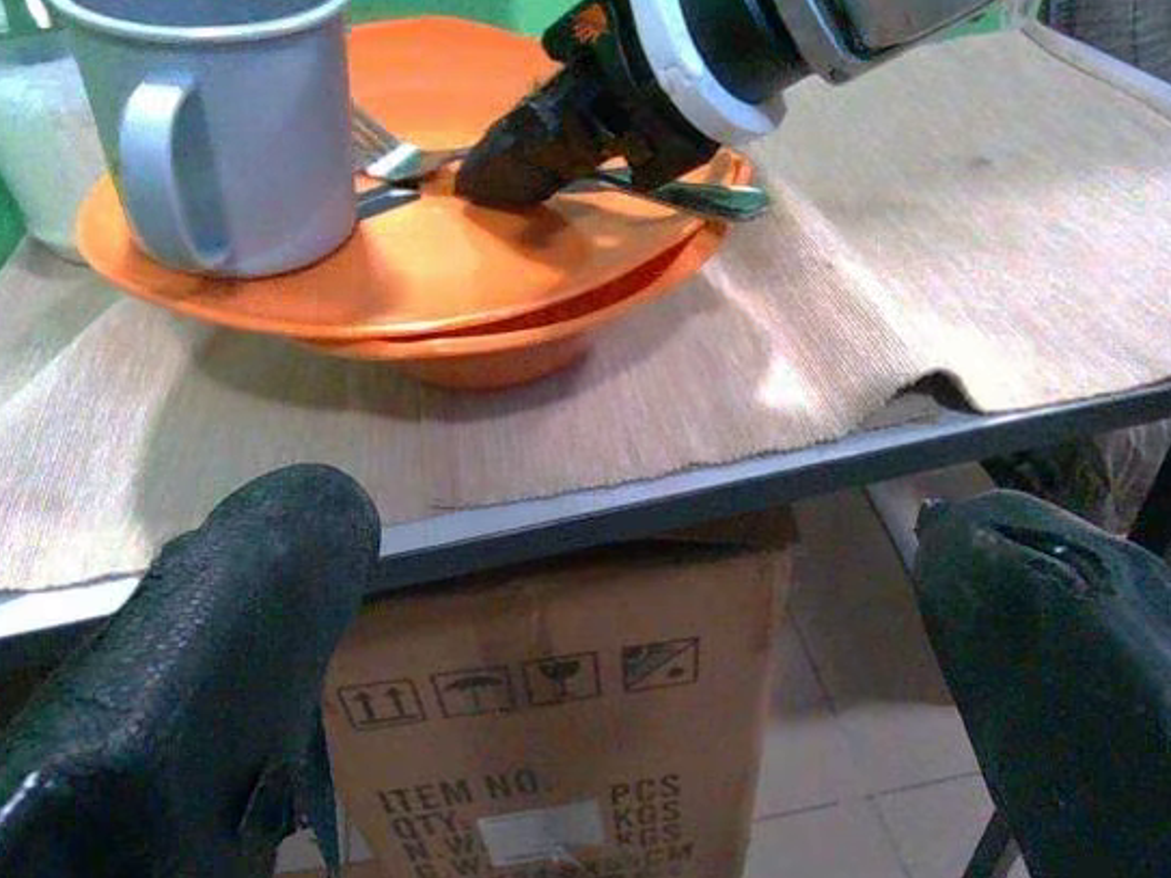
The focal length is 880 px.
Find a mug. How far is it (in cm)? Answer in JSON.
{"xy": [205, 42], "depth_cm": 22.7}
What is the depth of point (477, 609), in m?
0.475
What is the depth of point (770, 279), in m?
0.351
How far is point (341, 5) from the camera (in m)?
0.251
